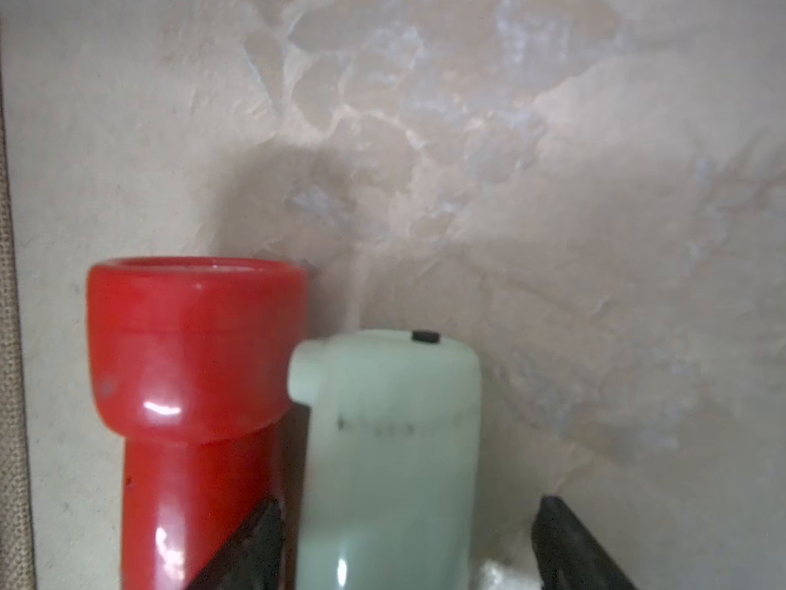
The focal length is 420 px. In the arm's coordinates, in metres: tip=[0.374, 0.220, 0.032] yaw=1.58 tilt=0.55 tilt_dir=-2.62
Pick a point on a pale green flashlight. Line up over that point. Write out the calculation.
Pale green flashlight: pixel (390, 438)
Going straight down, the gripper lands at: (413, 530)
Offset right in the picture ≈ 0.000 m
Offset up in the picture ≈ 0.025 m
Picture right, in the arm's axes = (cos(yaw), sin(yaw)) = (cos(1.58), sin(1.58)) = (-0.009, 1.000)
Picture up, in the arm's axes = (-sin(yaw), cos(yaw)) = (-1.000, -0.009)
Move = offset right × picture right + offset up × picture up = 0.000 × (-0.009, 1.000) + 0.025 × (-1.000, -0.009) = (-0.025, 0.000) m
Target = tip + move = (0.374, 0.220) + (-0.025, 0.000) = (0.349, 0.220) m
Distance to move = √((-0.025)² + 0.000²) = 0.025 m
Lined up before the move (within 0.02 m)? 0.025 ≥ 0.02, so no
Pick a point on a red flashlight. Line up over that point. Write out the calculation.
Red flashlight: pixel (194, 359)
Going straight down, the gripper lands at: (413, 530)
Offset right in the picture ≈ -0.038 m
Offset up in the picture ≈ 0.037 m
Picture right, in the arm's axes = (cos(yaw), sin(yaw)) = (cos(1.58), sin(1.58)) = (-0.009, 1.000)
Picture up, in the arm's axes = (-sin(yaw), cos(yaw)) = (-1.000, -0.009)
Move = offset right × picture right + offset up × picture up = -0.038 × (-0.009, 1.000) + 0.037 × (-1.000, -0.009) = (-0.037, -0.038) m
Target = tip + move = (0.374, 0.220) + (-0.037, -0.038) = (0.337, 0.182) m
Distance to move = √((-0.037)² + (-0.038)²) = 0.053 m
Lined up before the move (within 0.02 m)? 0.053 ≥ 0.02, so no
